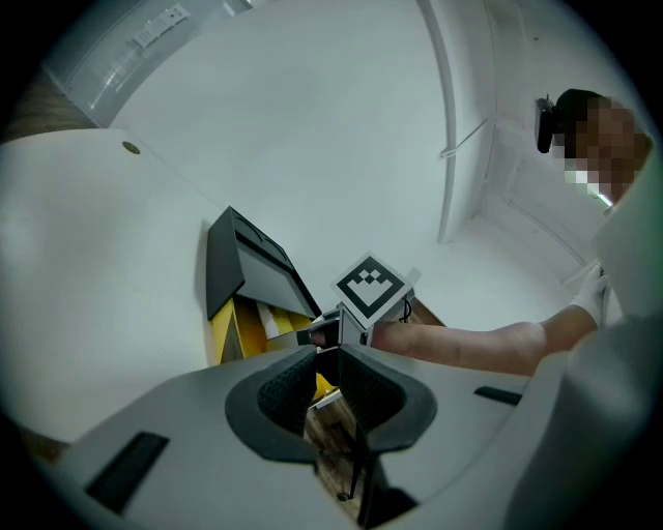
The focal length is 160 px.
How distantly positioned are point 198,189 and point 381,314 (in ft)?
1.997

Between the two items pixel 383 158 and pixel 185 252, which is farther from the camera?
pixel 383 158

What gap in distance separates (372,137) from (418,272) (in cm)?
164.8

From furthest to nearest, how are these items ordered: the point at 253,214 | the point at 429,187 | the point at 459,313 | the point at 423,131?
the point at 459,313, the point at 429,187, the point at 423,131, the point at 253,214

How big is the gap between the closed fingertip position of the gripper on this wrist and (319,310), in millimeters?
230

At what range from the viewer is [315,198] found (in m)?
0.641

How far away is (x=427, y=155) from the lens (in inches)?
30.87

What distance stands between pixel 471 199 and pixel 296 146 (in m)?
2.169

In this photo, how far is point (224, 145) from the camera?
0.350 metres

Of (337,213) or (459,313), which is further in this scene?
(459,313)

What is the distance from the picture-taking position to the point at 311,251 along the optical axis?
32.32 inches

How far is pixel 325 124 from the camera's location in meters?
0.455

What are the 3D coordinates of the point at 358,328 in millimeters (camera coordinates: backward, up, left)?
(-150, -63, -28)

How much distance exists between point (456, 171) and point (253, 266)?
60.83 inches

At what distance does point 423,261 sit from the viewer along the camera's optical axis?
1.876 metres

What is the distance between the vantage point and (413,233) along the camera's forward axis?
4.263ft

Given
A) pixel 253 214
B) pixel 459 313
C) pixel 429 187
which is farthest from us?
pixel 459 313

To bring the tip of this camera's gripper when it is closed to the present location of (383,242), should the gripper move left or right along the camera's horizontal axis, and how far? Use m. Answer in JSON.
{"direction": "right", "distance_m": 0.390}

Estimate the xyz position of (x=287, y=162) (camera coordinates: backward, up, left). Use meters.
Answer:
(-0.487, 0.372, 0.154)

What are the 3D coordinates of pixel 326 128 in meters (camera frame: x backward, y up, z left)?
(-0.467, 0.507, 0.015)

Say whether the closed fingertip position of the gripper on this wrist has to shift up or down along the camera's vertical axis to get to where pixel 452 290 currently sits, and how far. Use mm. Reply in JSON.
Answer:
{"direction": "down", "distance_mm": 244}

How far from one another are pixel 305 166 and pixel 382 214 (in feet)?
1.916

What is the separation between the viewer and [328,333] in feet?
0.552

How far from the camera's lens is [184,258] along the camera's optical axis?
20.0cm

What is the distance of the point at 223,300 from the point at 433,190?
4.746ft

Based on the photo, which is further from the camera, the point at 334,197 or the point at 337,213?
the point at 337,213

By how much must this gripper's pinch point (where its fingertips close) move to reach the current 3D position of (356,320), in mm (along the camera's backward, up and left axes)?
(-42, -1, -18)
